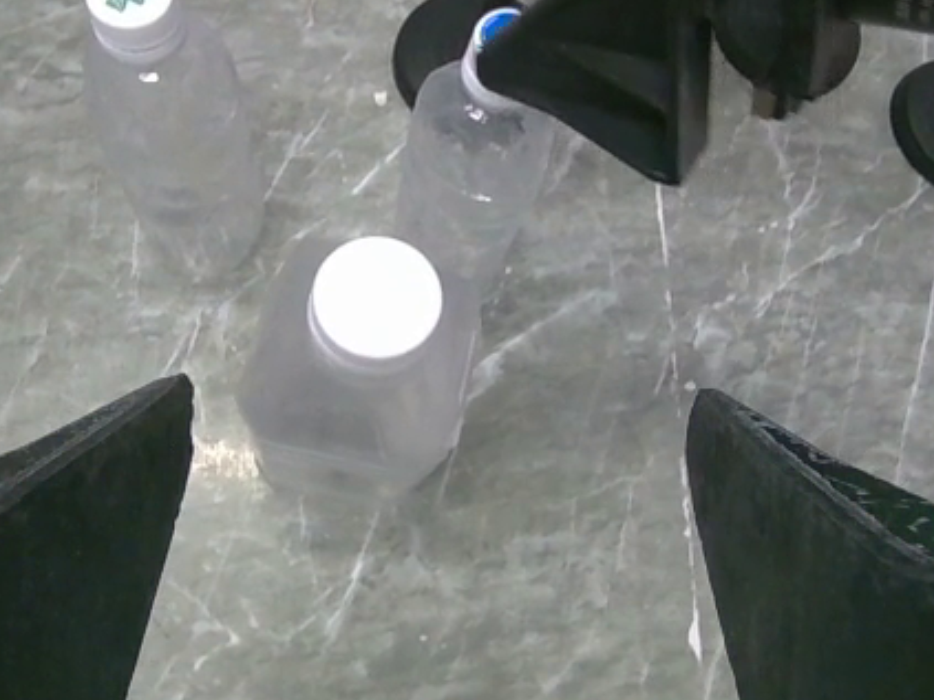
If a robot that mixes up left and right were told to grab the one on the left in this view, which of the white cap near (376, 297) or the bottle near (164, 102) would it grab?
the white cap
Cutting the photo along a vertical line between the white cap near (376, 297) and the bottle near (164, 102), which half, left or right, would the bottle near (164, 102) end up in?
left
